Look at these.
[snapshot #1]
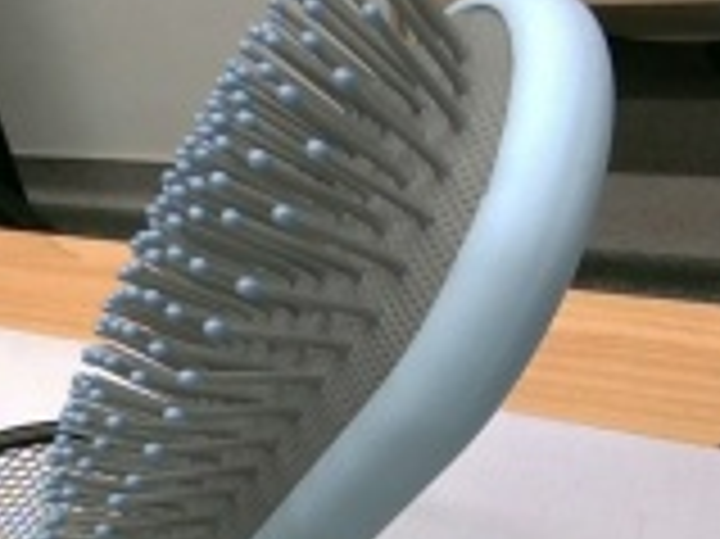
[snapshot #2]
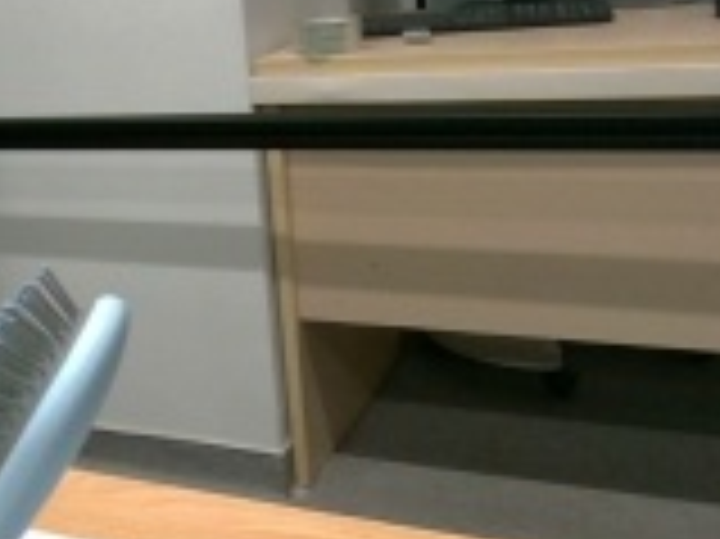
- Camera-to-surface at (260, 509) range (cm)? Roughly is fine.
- ~57 cm
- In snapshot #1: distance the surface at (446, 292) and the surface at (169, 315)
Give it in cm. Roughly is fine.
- ~4 cm
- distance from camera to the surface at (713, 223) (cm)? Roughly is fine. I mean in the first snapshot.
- ~147 cm
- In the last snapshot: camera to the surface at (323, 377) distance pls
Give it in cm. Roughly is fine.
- ~174 cm
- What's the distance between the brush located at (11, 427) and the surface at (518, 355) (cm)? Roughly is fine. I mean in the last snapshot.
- ~179 cm
